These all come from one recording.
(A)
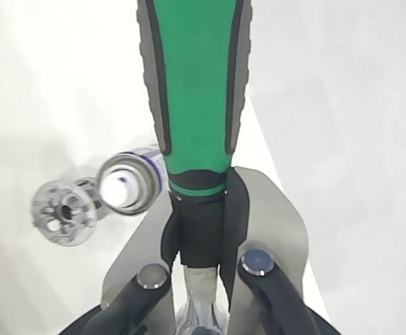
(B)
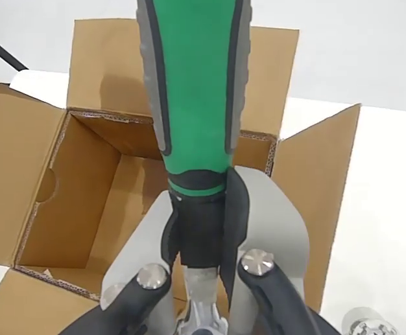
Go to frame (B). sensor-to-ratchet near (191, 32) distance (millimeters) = 84
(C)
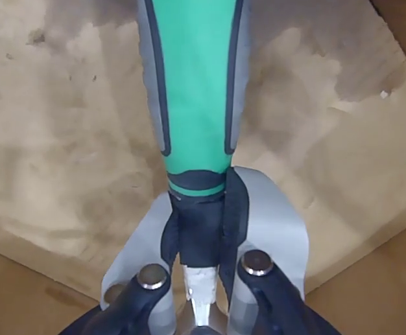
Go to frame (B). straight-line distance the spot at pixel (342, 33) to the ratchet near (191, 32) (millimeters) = 1358
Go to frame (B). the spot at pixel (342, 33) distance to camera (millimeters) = 1225
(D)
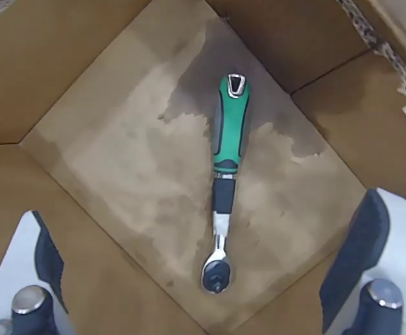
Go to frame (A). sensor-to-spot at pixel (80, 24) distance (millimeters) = 289
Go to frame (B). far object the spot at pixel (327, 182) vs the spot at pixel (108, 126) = spot at pixel (108, 126)
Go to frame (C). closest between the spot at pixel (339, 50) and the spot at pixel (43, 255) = spot at pixel (339, 50)
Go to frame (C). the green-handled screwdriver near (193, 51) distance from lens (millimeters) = 80
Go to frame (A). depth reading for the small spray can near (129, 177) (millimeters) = 203
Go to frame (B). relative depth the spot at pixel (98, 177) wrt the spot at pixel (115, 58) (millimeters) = 114
